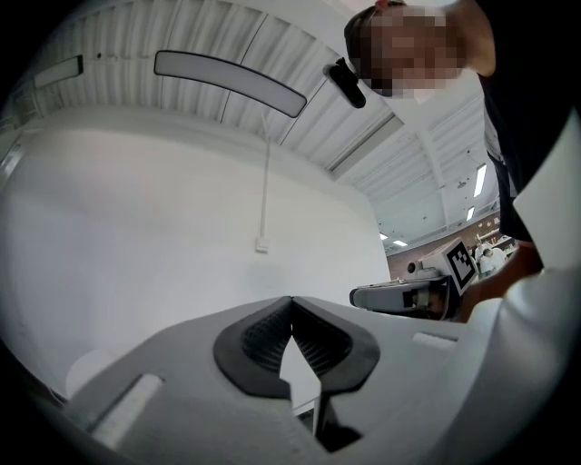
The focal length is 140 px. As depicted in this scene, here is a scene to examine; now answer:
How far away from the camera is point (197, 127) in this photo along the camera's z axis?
1.024 m

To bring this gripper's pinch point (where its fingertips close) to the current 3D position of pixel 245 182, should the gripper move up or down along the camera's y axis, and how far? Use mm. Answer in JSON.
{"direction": "up", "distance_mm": 456}

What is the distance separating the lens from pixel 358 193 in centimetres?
219.5

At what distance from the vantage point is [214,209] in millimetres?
863

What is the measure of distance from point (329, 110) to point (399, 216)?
3.352 m

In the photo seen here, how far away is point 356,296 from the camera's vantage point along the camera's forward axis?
170mm

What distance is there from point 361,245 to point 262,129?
6.058 ft

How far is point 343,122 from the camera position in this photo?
1.259m

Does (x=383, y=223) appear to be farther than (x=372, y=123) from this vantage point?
Yes

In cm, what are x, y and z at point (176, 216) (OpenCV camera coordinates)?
(-70.8, -8.7, 71.3)

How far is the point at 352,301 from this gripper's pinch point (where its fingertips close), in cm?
11.5

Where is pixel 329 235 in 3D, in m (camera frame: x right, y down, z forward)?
(0.395, 0.053, 1.348)

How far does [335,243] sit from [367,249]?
0.655m

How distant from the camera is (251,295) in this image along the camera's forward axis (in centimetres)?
77.7

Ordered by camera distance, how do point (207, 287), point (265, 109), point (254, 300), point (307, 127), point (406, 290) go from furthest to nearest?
1. point (307, 127)
2. point (265, 109)
3. point (254, 300)
4. point (207, 287)
5. point (406, 290)

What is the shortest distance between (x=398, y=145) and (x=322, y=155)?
1093mm

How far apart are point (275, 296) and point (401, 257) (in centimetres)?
669.1

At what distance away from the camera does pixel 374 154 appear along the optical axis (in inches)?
55.87

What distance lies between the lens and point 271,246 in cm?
97.8

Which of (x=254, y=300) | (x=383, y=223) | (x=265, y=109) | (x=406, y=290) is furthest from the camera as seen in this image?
(x=383, y=223)

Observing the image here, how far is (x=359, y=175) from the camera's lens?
1.983 meters

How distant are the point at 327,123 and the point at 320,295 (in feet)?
5.791

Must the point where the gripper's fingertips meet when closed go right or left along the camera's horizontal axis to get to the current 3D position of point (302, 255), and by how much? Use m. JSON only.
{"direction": "right", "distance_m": 0.096}

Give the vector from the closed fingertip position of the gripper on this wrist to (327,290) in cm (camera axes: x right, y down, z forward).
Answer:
(30.7, 45.1, 96.9)

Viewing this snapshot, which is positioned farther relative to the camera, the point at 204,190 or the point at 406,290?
the point at 204,190

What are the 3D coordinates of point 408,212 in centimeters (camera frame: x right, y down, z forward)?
(312.5, -48.2, 291.7)

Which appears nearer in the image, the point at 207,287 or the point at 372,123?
the point at 207,287
